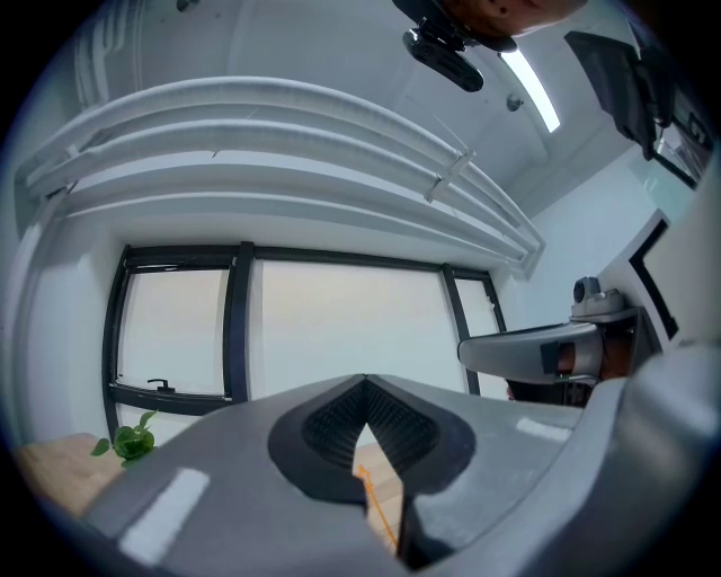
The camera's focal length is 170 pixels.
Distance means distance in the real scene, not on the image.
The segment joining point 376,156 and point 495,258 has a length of 1656 millimetres.
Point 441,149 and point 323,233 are 768 millimetres apart.
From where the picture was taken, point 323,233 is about 926 millimetres away.
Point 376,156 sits 704 millimetres from the camera.
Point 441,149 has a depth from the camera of 662 millimetres.
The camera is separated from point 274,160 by 693 millimetres.
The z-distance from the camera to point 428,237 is 1153 millimetres.
